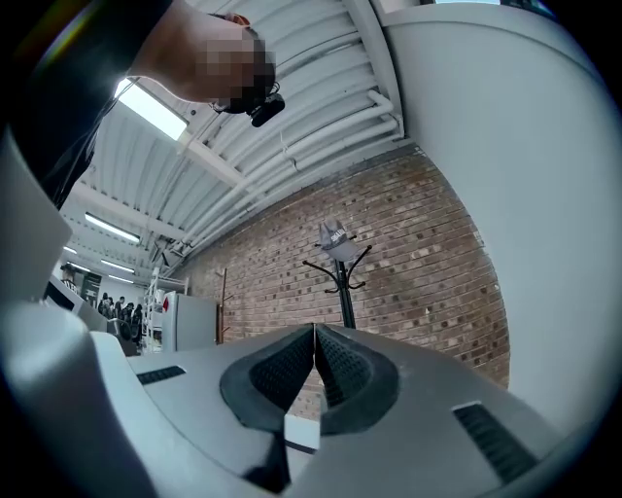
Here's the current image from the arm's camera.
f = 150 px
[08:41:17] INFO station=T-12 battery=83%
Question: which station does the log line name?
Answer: station T-12

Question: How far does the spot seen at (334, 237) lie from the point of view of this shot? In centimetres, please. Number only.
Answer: 65

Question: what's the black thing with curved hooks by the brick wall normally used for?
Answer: it's normally used for hanging up coats, hats and bags.

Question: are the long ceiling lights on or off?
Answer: they're on

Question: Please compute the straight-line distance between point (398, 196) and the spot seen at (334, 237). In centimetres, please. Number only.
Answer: 80

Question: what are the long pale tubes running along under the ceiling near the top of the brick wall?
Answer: they look like pipes painted a pale colour.

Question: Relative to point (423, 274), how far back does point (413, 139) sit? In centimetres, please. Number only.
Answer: 31

